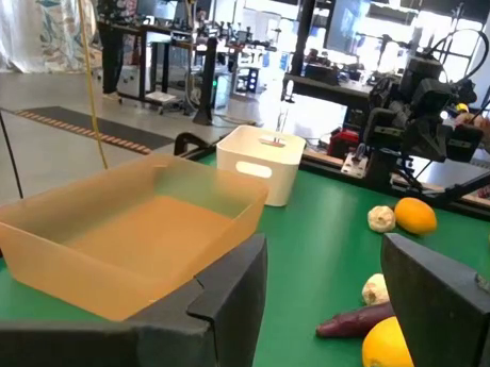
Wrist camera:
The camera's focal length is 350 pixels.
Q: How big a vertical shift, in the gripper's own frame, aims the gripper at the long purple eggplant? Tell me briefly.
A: Go 0.175 m down.
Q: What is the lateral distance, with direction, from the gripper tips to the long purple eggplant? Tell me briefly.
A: Around 0.045 m to the right.
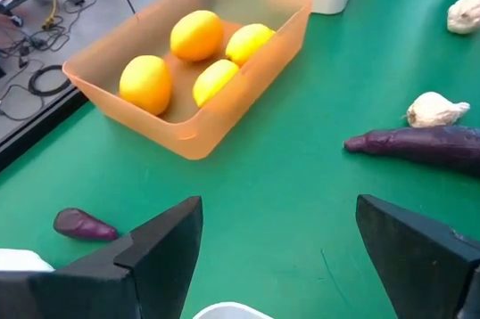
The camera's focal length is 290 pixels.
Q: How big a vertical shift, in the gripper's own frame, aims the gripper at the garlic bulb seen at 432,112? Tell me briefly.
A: Go 0.007 m up.
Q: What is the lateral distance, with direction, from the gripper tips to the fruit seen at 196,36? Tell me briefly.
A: Around 0.080 m to the left.
